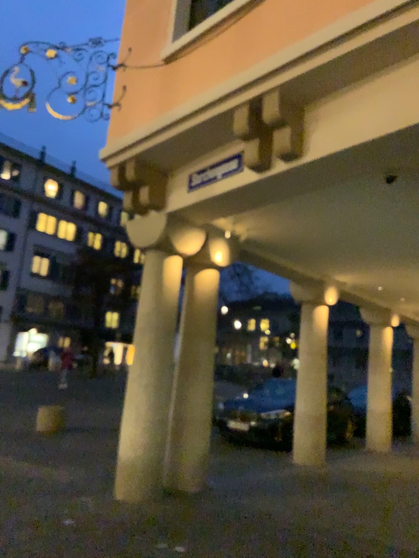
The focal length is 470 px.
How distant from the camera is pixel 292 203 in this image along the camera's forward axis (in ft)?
14.8

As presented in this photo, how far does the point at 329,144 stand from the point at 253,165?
71cm

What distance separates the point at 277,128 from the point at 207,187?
1.09 m

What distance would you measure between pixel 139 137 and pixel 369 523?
434 cm

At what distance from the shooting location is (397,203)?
4.48m

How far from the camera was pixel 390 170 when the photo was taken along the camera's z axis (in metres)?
3.72

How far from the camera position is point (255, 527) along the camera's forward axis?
4.15 meters

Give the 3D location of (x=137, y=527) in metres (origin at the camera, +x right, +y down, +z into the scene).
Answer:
(-0.60, 2.14, 3.96)

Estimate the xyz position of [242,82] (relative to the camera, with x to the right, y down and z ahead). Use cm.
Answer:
(26, -149, 369)

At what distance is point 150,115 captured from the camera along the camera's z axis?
190 inches

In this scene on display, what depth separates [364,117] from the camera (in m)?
3.30

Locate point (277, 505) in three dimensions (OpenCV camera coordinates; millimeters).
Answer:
(692, 2354, 4773)

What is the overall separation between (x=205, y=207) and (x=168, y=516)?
117 inches

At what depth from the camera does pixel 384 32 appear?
2.93 m

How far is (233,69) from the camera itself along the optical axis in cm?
390

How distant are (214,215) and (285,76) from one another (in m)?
1.79

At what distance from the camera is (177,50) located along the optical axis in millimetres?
4742
